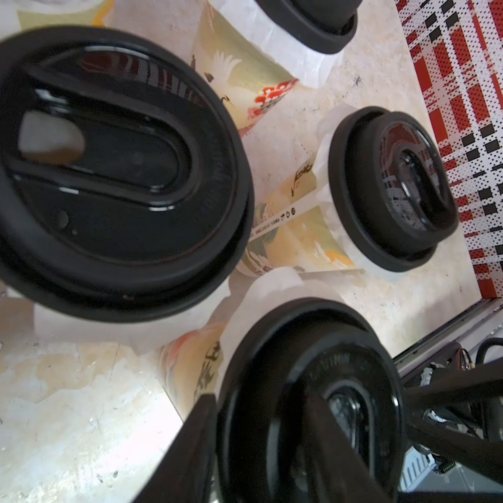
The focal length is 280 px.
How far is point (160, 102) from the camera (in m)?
0.086
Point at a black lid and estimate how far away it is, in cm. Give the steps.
Location: (112, 233)
Edge pixels: (87, 317), (102, 29)
Size in the image = √((102 − 87)² + (317 − 29)²) = 288 px
Real size ≈ 7.5 cm
Distance = focal length × real size / size in the image = 280 × 7.5 / 288 = 7.3 cm
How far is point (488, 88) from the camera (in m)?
0.552
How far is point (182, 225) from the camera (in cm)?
8.3
